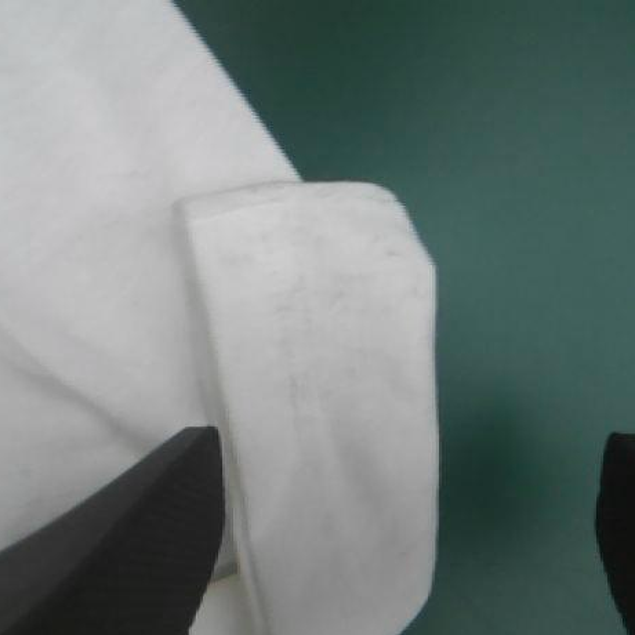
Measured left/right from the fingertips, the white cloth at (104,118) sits 72 mm to the left.
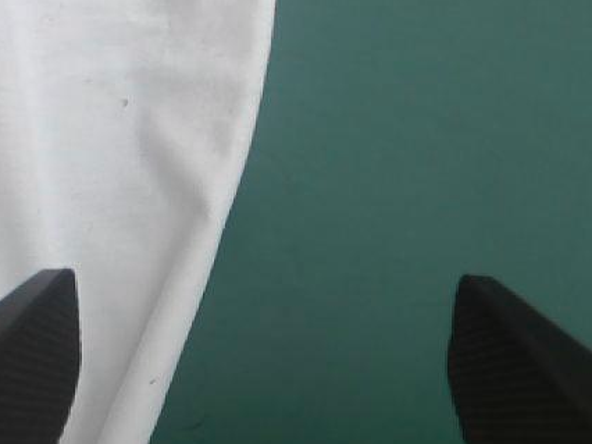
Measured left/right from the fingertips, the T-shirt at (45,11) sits 85 mm to the left.
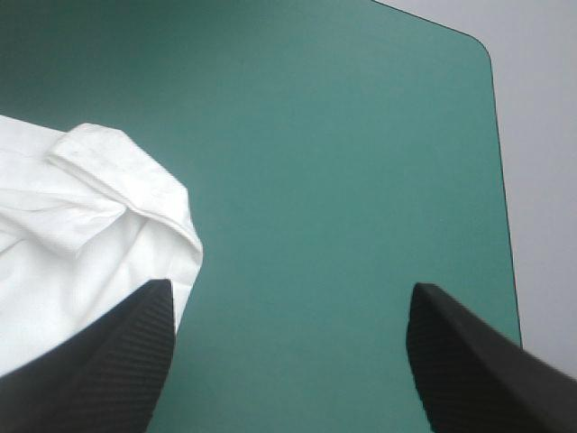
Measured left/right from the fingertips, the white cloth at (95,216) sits 144 mm to the left.
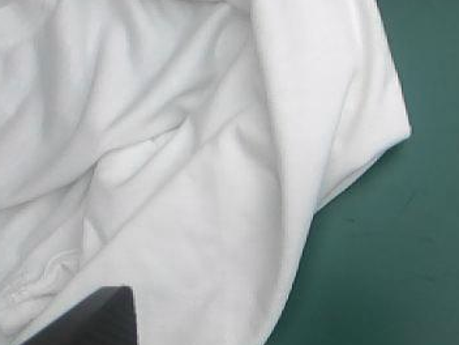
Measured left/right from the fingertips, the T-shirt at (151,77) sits 102 mm to the left.
